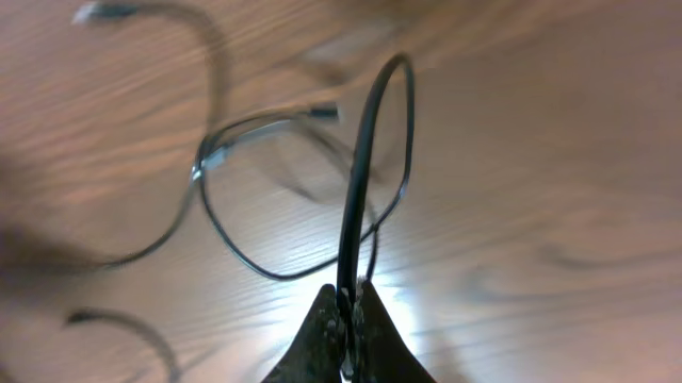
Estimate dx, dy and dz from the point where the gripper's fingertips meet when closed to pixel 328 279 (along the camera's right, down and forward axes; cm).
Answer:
(-0.8, 4.9, 23.1)

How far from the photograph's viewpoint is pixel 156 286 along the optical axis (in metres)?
0.339

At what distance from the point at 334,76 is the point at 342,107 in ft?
0.092

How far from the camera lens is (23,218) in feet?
1.109

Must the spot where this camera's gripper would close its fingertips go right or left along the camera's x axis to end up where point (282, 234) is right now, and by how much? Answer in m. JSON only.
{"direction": "left", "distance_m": 0.051}

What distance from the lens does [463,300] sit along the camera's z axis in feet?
1.050

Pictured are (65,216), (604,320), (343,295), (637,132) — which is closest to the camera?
(343,295)

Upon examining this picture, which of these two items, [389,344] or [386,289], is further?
[386,289]

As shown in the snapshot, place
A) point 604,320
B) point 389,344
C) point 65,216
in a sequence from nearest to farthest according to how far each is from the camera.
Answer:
point 389,344, point 604,320, point 65,216

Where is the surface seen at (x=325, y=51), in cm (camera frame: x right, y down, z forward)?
(-1.0, -11.8, 29.5)

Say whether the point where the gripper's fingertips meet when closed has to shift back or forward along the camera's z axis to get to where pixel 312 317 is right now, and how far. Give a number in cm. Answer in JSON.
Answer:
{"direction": "back", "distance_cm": 2.0}

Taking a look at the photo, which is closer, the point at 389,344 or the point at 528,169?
the point at 389,344

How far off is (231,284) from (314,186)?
0.415 ft

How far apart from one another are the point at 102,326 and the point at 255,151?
244 millimetres

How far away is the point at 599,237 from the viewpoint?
303 millimetres

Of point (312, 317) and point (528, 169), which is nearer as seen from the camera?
point (312, 317)

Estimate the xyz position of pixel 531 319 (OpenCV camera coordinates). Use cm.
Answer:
(18.0, 12.1, 31.9)

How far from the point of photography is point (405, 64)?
292 mm

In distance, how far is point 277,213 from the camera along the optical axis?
1.048 ft

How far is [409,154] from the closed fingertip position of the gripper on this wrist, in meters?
0.228

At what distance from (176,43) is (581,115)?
1.161 ft

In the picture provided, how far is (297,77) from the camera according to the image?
0.983ft

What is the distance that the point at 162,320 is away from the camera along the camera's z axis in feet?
1.131

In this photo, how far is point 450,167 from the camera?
302 millimetres

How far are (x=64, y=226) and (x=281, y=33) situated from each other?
11.07 inches

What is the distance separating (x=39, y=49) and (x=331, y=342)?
0.398m

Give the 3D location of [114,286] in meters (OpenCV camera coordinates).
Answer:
(-0.223, 0.097, 0.343)
